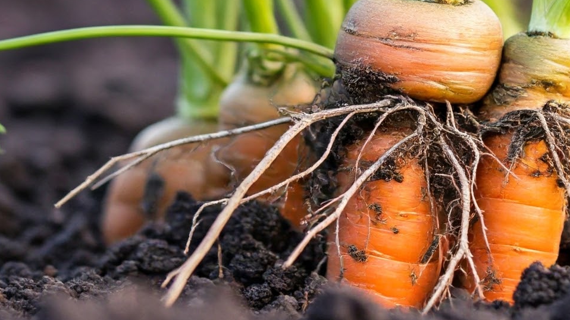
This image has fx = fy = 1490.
The estimated depth of the carrot taproot seen at [522, 166] from the camera is 32.1 centimeters.
The carrot seen at [401, 197] has a depth from the camera of 32.1 centimeters.
The distance between the camera and the orange carrot root seen at [385, 227] comes out to 31.9 centimeters.
Of the surface at [516, 103] and the surface at [338, 305], the camera is closer to the surface at [338, 305].
The z-distance from the camera to the surface at [432, 81] is 31.7 centimeters.
In camera coordinates, the surface at [509, 199] has a depth of 32.2 centimeters.
